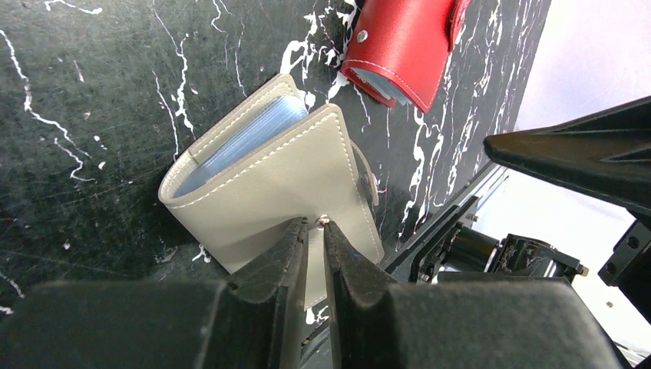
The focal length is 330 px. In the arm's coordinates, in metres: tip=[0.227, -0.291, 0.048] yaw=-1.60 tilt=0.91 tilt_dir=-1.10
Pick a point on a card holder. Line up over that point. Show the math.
Card holder: at (292, 180)
Going straight down, the gripper lands at: (314, 227)
Gap right in the picture ~ -0.011 m
Gap up in the picture ~ 0.027 m
Picture right, in the arm's axes = (cos(yaw), sin(yaw)) = (cos(-1.60), sin(-1.60)) = (-0.029, -1.000)
Picture up, in the arm's axes = (-sin(yaw), cos(yaw)) = (1.000, -0.029)
Move = gap right * picture right + gap up * picture up = -0.011 * (-0.029, -1.000) + 0.027 * (1.000, -0.029) = (0.027, 0.010) m
New position = tip + move = (0.227, -0.291) + (0.027, 0.010) = (0.254, -0.281) m
Length of the move = sqrt(0.027**2 + 0.010**2) = 0.029 m
Lined up before moving (within 0.02 m)? 0.029 >= 0.02, so no
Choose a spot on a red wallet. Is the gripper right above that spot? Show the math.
Red wallet: at (408, 30)
Going straight down, the gripper lands at: (314, 227)
Gap right in the picture ~ 0.075 m
Gap up in the picture ~ 0.078 m
Picture right, in the arm's axes = (cos(yaw), sin(yaw)) = (cos(-1.60), sin(-1.60)) = (-0.029, -1.000)
Picture up, in the arm's axes = (-sin(yaw), cos(yaw)) = (1.000, -0.029)
Move = gap right * picture right + gap up * picture up = 0.075 * (-0.029, -1.000) + 0.078 * (1.000, -0.029) = (0.076, -0.077) m
New position = tip + move = (0.227, -0.291) + (0.076, -0.077) = (0.303, -0.368) m
Length of the move = sqrt(0.076**2 + (-0.077)**2) = 0.108 m
Lined up (within 0.02 m)? 0.108 >= 0.02, so no
